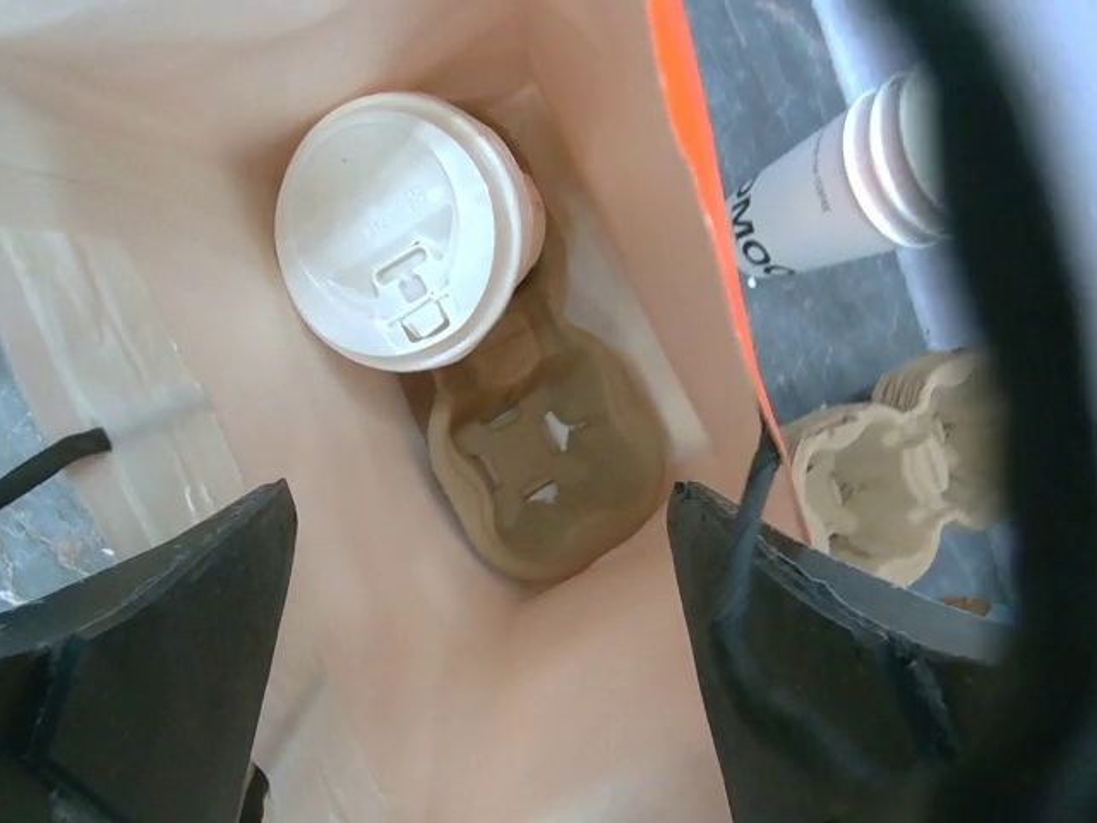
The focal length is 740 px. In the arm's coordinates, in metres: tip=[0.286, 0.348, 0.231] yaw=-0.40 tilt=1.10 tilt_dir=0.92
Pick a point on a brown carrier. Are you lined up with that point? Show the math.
Brown carrier: pixel (544, 450)
Spot straight below the gripper: (286, 515)
Gap right in the image ≈ 0.089 m
Gap up in the image ≈ 0.026 m
Image right, in the arm's axes = (cos(yaw), sin(yaw)) = (cos(-0.40), sin(-0.40)) = (0.921, -0.389)
Image up, in the arm's axes = (-sin(yaw), cos(yaw)) = (0.389, 0.921)
Move = gap right × image right + gap up × image up = 0.089 × (0.921, -0.389) + 0.026 × (0.389, 0.921) = (0.092, -0.011) m
Goal = tip + move = (0.286, 0.348) + (0.092, -0.011) = (0.378, 0.337) m
Length of the move = √(0.092² + (-0.011)²) = 0.093 m
Lined up (within 0.02 m)? 0.093 ≥ 0.02, so no
